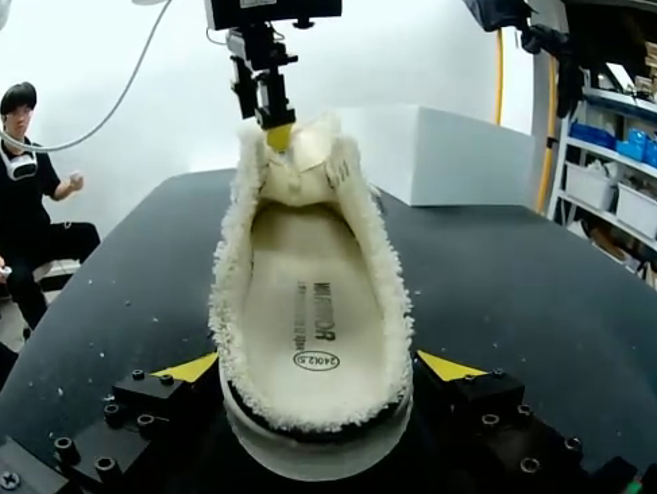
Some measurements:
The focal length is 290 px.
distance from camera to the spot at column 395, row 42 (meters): 1.232
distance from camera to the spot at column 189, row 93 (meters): 1.100
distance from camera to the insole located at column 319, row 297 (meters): 0.142
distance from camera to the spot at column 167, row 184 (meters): 0.523
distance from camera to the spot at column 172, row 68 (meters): 1.013
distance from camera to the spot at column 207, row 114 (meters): 1.169
